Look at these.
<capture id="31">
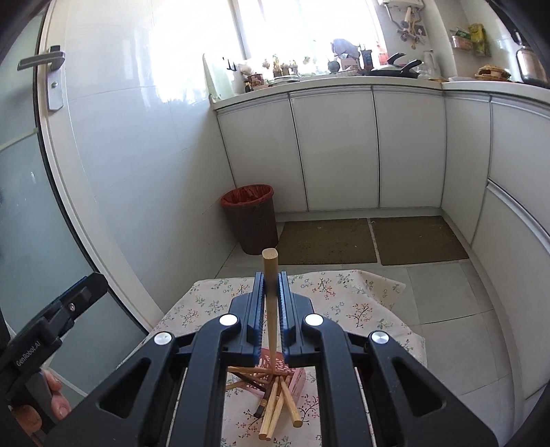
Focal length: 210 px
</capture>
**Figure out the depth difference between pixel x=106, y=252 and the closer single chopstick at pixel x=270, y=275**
0.248 metres

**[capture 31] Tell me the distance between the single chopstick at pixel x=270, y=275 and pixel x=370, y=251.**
0.931 metres

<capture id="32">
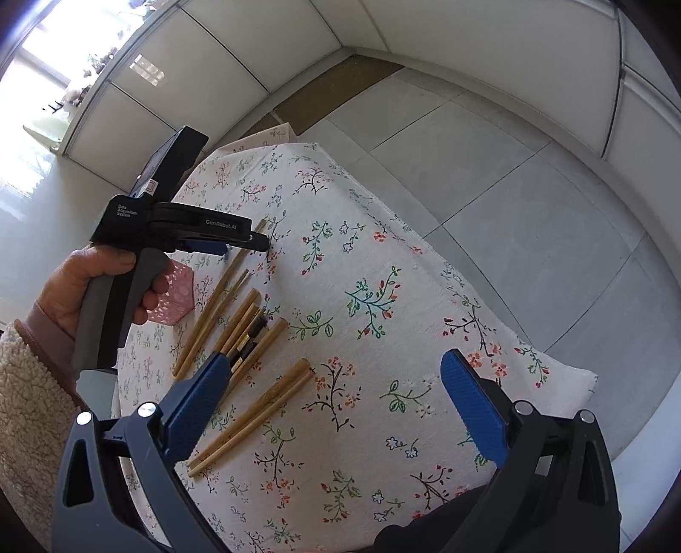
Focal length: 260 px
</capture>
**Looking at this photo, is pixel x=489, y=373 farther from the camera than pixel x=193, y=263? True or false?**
False

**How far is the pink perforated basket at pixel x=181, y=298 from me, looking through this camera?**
0.300 metres

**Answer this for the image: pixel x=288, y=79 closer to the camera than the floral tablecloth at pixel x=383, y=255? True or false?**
False

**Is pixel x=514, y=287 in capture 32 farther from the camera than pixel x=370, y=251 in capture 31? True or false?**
False

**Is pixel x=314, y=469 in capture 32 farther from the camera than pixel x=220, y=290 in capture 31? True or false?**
False

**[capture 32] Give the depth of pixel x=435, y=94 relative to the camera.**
0.575 metres

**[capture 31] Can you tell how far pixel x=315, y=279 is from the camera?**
0.484 metres

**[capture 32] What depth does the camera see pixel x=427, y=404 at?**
0.148 metres

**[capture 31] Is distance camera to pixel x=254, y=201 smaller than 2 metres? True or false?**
True

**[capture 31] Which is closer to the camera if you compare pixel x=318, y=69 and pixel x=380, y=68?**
Pixel x=380, y=68

